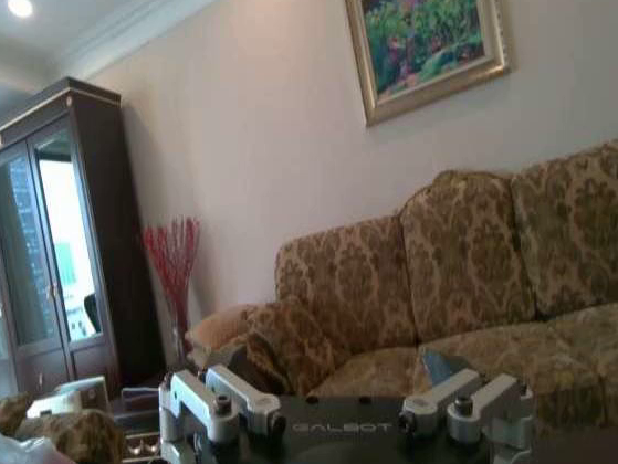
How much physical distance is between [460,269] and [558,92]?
899 mm

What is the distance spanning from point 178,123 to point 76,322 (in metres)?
1.272

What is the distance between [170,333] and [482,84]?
2.438 meters

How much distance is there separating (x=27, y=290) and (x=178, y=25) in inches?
72.97

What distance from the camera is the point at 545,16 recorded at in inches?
73.54

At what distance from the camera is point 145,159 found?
274.6 centimetres

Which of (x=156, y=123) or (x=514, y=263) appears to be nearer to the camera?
(x=514, y=263)

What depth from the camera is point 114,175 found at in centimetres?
261.3

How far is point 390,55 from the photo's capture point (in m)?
2.130

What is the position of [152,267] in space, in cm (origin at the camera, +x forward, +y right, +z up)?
(276.0, -120.5, -20.7)

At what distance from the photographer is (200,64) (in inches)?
100.81

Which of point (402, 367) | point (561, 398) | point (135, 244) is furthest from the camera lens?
point (135, 244)

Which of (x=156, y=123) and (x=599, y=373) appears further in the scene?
(x=156, y=123)

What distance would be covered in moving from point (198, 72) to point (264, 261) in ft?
3.674

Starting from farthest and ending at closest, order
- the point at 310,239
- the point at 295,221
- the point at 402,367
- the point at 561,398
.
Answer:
the point at 295,221 → the point at 310,239 → the point at 402,367 → the point at 561,398

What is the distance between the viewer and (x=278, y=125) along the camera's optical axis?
2383 mm

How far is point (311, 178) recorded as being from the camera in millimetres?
2317

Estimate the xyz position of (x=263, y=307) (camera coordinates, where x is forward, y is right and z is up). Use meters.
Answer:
(1.682, -0.212, -0.265)

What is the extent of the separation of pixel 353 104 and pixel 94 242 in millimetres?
1819

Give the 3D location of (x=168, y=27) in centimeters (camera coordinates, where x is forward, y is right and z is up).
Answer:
(264.3, -102.9, 112.6)

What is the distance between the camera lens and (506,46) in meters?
1.933

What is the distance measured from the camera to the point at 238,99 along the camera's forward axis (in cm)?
247.0
